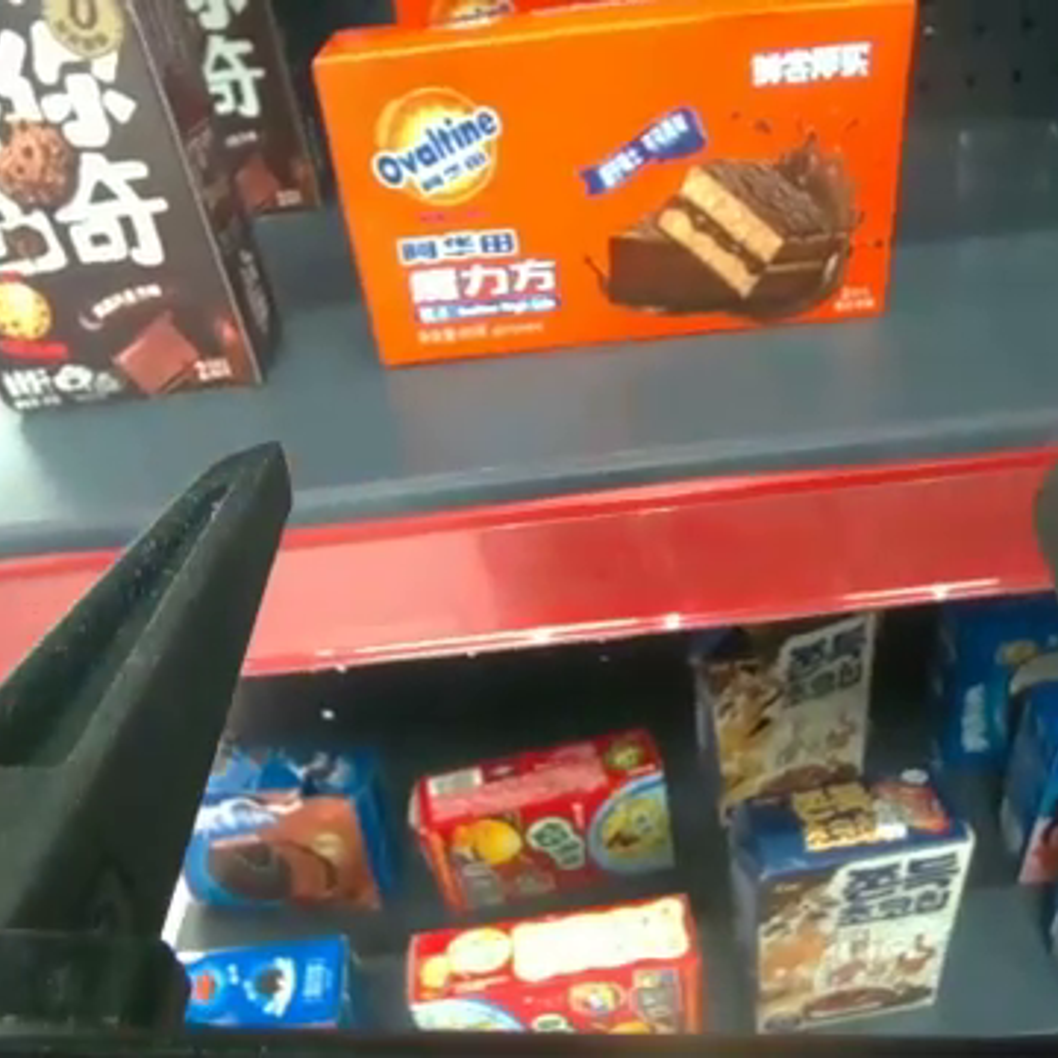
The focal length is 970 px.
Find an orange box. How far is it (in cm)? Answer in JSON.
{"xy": [621, 163], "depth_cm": 29.7}
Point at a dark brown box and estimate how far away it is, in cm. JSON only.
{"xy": [33, 107], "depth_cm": 27.2}
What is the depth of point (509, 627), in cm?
27.9
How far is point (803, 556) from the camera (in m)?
0.277
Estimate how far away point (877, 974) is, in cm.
53.6
